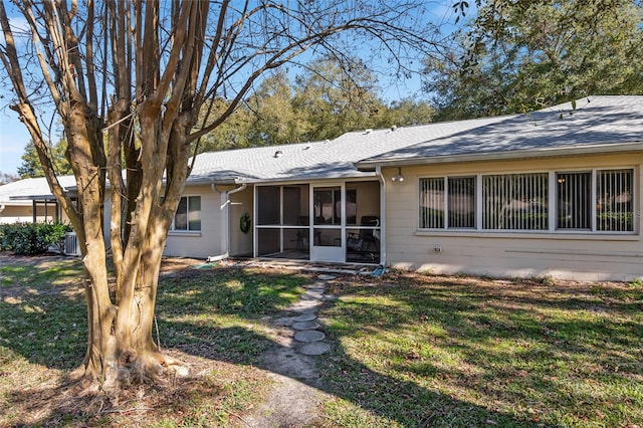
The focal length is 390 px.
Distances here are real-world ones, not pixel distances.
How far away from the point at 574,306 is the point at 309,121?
22.0 meters

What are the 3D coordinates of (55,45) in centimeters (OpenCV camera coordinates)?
(-237, -150, 347)

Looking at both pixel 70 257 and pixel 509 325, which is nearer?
pixel 509 325

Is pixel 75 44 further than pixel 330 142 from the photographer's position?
No

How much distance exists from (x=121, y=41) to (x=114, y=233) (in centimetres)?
178

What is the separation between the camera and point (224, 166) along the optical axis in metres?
14.5

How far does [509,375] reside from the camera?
385cm

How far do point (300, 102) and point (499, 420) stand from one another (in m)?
25.1

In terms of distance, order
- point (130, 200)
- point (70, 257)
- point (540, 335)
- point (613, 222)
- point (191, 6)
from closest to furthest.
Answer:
point (191, 6)
point (130, 200)
point (540, 335)
point (613, 222)
point (70, 257)

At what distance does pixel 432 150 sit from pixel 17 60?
7826mm

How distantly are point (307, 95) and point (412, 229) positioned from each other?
729 inches

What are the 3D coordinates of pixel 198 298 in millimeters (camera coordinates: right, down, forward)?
(-2281, 1573, 7203)

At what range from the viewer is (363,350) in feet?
15.0

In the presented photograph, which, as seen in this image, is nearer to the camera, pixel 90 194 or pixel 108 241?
pixel 90 194

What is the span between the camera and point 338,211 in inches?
448

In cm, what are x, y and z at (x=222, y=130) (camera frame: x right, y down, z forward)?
(-669, -568, 2630)

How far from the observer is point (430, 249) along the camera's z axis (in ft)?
30.5

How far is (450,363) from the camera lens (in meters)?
4.16

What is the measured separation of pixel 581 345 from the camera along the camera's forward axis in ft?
15.1

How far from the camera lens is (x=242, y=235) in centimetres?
1294

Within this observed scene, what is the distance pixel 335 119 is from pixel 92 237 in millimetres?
22217

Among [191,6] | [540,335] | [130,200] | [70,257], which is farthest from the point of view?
[70,257]

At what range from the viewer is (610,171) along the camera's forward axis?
7652 millimetres
